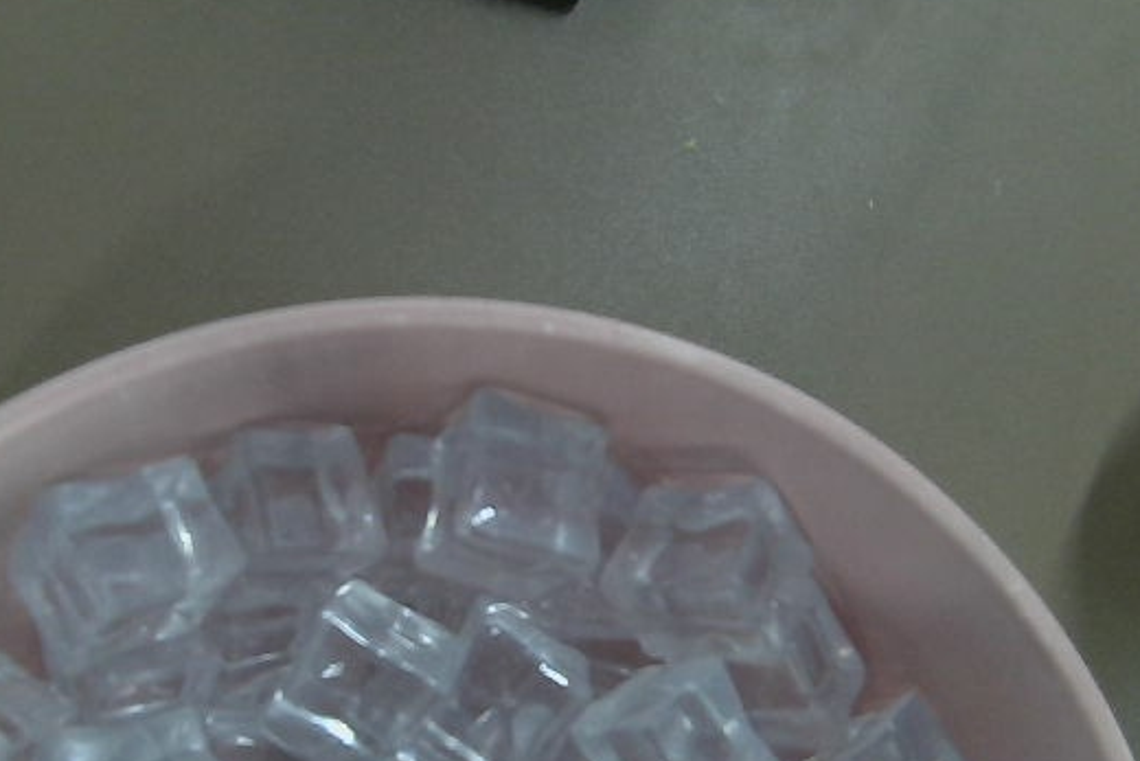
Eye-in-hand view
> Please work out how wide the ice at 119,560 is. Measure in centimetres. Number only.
2.8
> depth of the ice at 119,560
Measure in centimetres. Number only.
14.0
